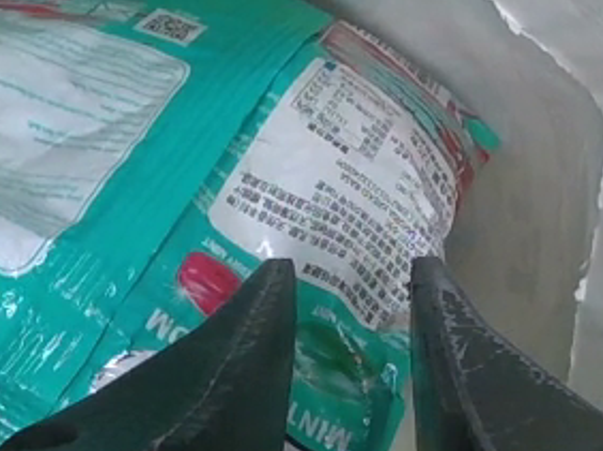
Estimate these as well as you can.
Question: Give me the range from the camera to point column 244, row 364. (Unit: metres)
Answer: 0.099 metres

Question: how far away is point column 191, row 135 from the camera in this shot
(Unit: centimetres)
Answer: 15.3 centimetres

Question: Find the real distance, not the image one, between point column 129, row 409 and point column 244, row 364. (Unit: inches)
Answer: 0.6 inches

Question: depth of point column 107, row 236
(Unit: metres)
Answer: 0.139 metres

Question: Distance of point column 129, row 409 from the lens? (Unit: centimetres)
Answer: 8.7 centimetres

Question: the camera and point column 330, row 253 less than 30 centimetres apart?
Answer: yes

